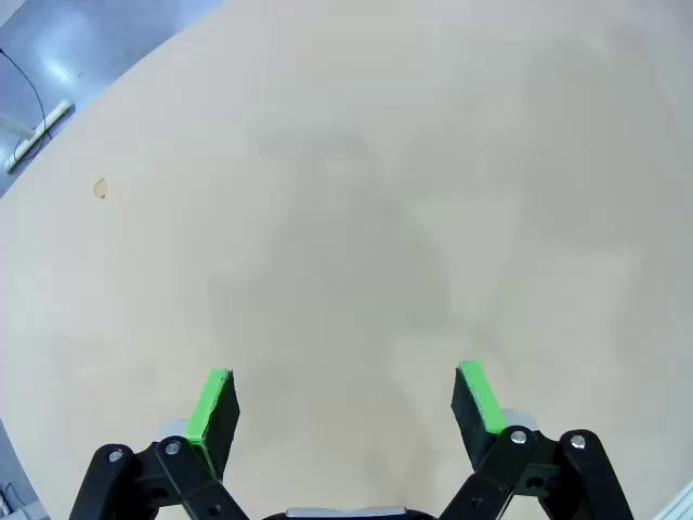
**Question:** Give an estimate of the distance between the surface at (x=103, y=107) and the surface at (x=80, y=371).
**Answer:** ~242 mm

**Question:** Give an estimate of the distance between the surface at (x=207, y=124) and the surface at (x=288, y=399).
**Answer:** ~217 mm

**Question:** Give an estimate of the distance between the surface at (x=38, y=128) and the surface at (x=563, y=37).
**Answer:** ~2013 mm

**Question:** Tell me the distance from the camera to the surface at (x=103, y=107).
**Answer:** ~304 mm

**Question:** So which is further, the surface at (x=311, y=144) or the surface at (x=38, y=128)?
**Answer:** The surface at (x=38, y=128)

